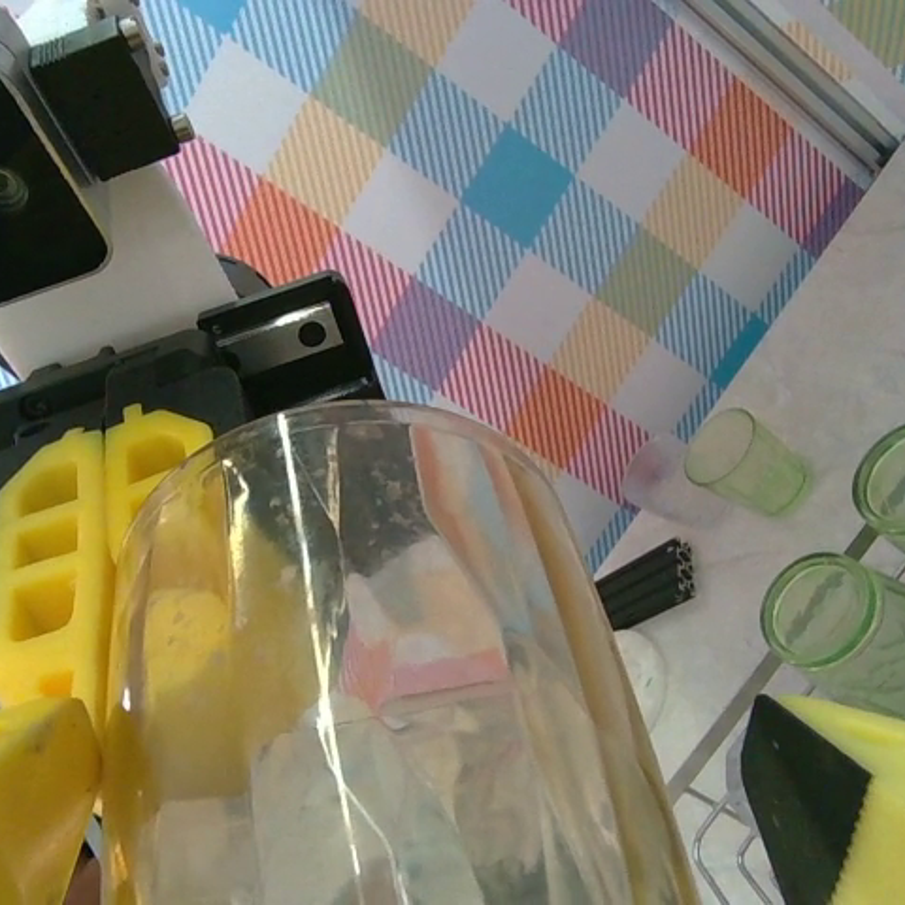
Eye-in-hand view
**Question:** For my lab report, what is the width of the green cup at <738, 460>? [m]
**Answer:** Looks like 0.064 m.

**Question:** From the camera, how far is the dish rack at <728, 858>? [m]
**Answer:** 0.509 m, roughly.

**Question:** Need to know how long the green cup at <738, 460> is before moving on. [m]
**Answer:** 0.098 m or so.

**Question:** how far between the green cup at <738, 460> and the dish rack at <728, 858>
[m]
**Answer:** About 0.298 m.

